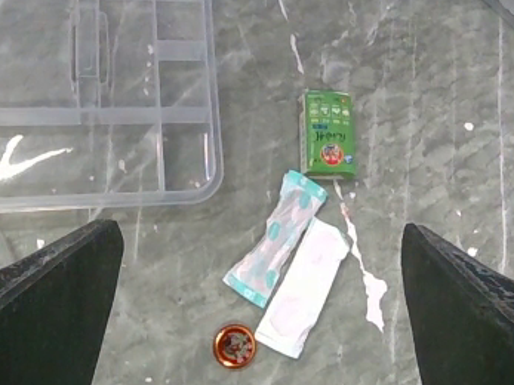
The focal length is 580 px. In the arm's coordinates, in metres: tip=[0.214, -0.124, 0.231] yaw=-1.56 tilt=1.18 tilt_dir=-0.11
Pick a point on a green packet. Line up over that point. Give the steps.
Green packet: pixel (329, 145)
Where the gripper would land: (193, 296)
Gap right in the image ≈ 0.082 m
Gap up in the image ≈ 0.097 m
Image right, in the arm's axes = (cos(yaw), sin(yaw)) = (cos(-1.56), sin(-1.56)) = (0.011, -1.000)
Image up, in the arm's axes = (-sin(yaw), cos(yaw)) = (1.000, 0.011)
Move = gap right × image right + gap up × image up = 0.082 × (0.011, -1.000) + 0.097 × (1.000, 0.011) = (0.098, -0.081) m
New position = tip + move = (0.214, -0.124) + (0.098, -0.081) = (0.312, -0.205) m
Distance to move = √(0.098² + (-0.081)²) = 0.127 m
Lined up already (within 0.02 m)? 0.127 ≥ 0.02, so no
